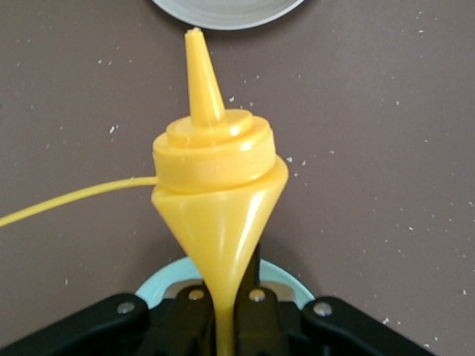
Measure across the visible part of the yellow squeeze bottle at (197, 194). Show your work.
Real size ≈ 3.5 cm
Edges: (157, 183), (269, 215)
Size in the image = √((269 − 157)² + (215 − 183)²) = 116 px
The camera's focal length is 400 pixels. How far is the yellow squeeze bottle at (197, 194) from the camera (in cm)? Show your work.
Distance = focal length × real size ÷ size in the image = 400 × 3.5 ÷ 116 = 12.1 cm
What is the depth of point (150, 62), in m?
0.38
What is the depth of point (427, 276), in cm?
34.1
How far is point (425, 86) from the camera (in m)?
0.35
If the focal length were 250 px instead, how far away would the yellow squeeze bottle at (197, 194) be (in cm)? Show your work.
Distance = focal length × real size ÷ size in the image = 250 × 3.5 ÷ 116 = 7.5 cm
